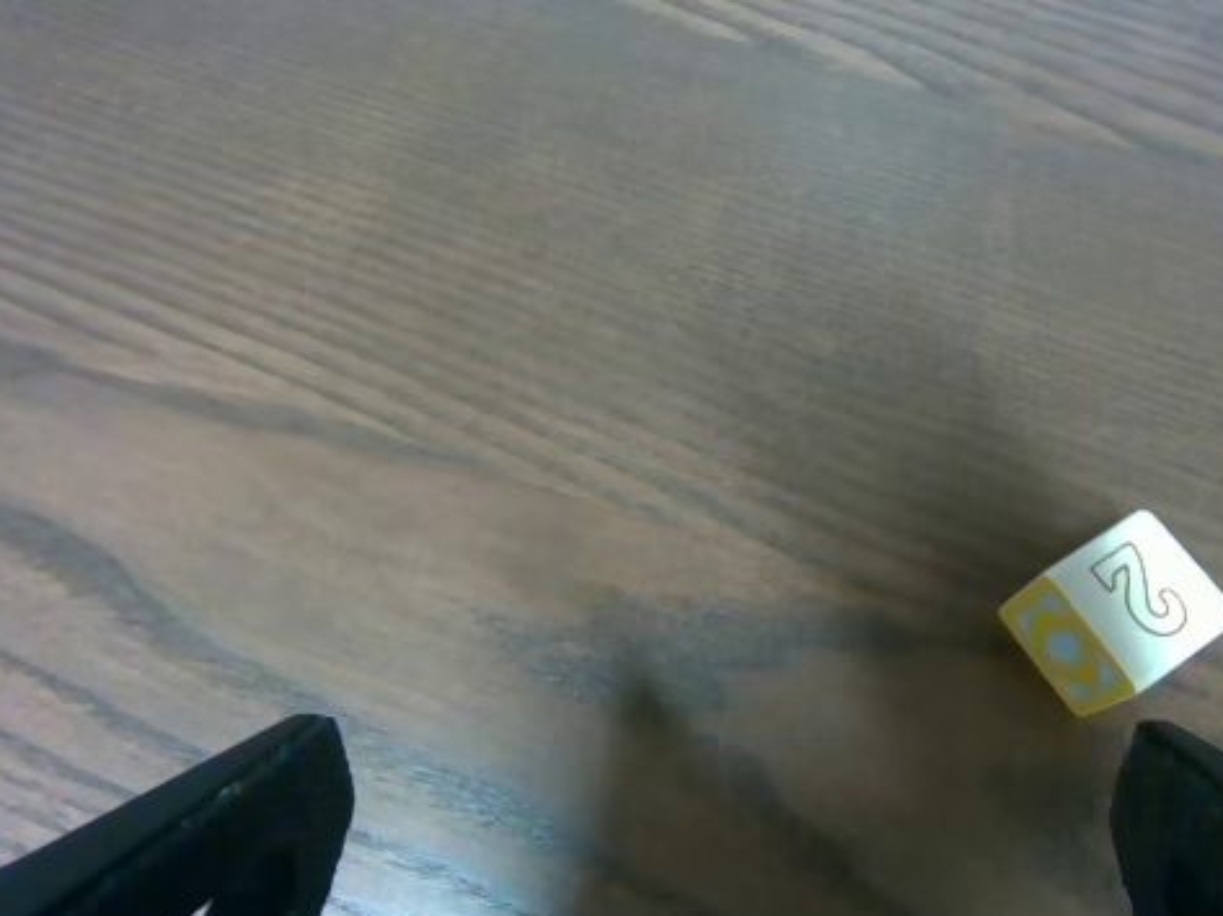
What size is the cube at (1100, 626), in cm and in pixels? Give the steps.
Physical span ≈ 3.9 cm
Endpoints: (1043, 668), (1193, 559)
Span in pixels = √((1193 - 1043)² + (668 - 559)²) = 185 px
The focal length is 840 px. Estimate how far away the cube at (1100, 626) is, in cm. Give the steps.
Depth = focal length · physical span / span in pixels = 840 · 3.9 / 185 = 17.7 cm
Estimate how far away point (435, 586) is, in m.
0.199
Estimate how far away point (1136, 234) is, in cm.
26.0
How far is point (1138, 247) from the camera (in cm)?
25.8
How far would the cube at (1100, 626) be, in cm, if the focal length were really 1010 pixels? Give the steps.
Depth = focal length · physical span / span in pixels = 1010 · 3.9 / 185 = 21.3 cm
